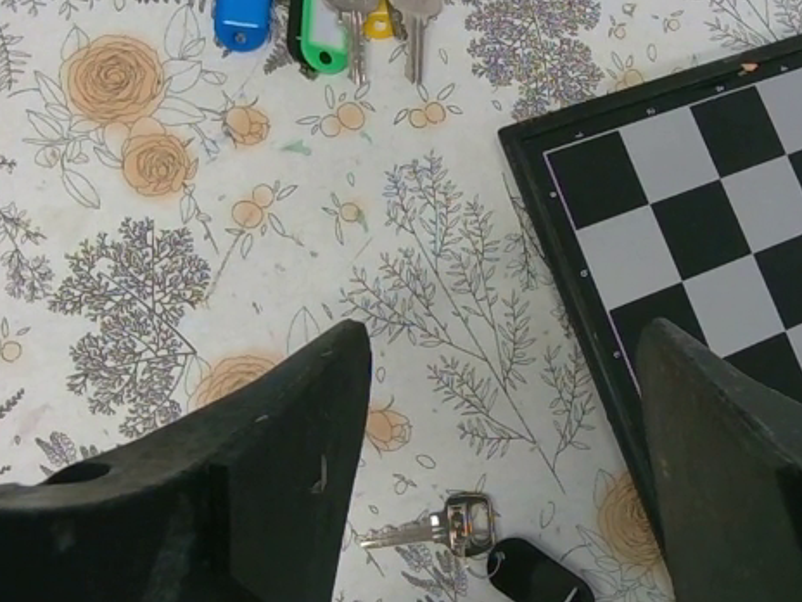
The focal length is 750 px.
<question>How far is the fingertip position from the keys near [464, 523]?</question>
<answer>178 millimetres.</answer>
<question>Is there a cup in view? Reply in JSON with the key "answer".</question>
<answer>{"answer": "no"}</answer>
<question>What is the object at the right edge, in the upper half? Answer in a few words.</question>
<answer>a checkered game board</answer>
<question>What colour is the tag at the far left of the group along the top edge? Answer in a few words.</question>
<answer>blue</answer>
